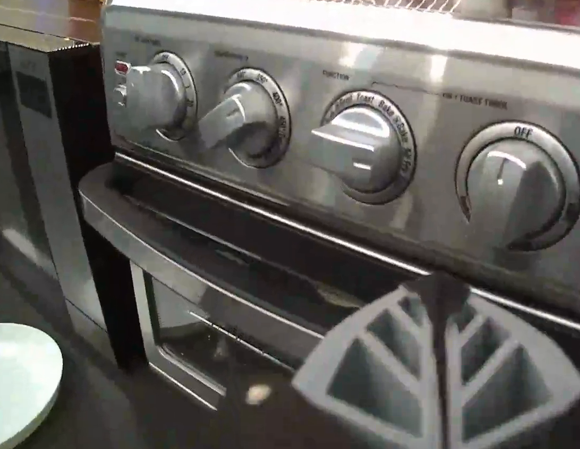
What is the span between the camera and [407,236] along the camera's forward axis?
227 millimetres

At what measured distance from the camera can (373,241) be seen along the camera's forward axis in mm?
246

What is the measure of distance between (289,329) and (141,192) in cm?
17.4

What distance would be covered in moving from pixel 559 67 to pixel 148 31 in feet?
0.779

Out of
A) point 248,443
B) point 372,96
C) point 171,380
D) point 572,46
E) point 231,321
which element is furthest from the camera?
point 171,380

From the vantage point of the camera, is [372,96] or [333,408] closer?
[333,408]

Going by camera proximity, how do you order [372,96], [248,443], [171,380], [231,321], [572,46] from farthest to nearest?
[171,380] > [231,321] > [372,96] > [572,46] > [248,443]

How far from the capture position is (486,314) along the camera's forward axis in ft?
0.322

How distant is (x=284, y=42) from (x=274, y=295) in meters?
0.117

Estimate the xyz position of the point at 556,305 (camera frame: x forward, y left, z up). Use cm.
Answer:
(19.0, -10.2, -3.5)

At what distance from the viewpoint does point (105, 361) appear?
55.0 cm

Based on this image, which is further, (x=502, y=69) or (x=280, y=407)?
(x=502, y=69)

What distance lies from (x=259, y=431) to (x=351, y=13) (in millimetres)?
188

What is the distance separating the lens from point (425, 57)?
0.630 feet

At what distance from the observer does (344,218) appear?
250mm

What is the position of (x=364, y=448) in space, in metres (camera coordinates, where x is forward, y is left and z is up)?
(0.071, -0.009, -0.031)

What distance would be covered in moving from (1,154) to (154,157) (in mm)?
283

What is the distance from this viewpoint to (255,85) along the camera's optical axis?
0.256 m

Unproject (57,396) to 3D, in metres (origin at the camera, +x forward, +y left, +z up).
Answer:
(0.515, 0.216, -0.159)

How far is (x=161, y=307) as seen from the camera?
0.433 meters

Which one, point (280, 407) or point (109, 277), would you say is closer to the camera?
point (280, 407)

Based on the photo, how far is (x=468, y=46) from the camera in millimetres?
180

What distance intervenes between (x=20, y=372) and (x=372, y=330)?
0.527 m
